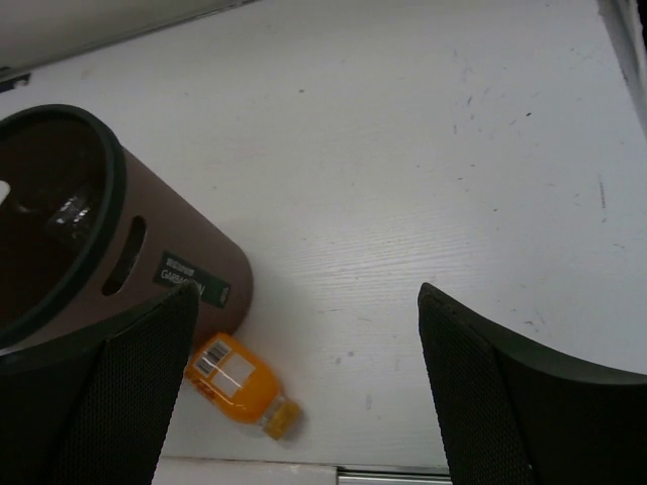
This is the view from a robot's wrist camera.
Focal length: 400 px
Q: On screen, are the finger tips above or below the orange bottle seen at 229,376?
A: above
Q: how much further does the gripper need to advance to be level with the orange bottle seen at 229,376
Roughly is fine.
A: 7 cm
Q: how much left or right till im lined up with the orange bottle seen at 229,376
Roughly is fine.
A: 9 cm left
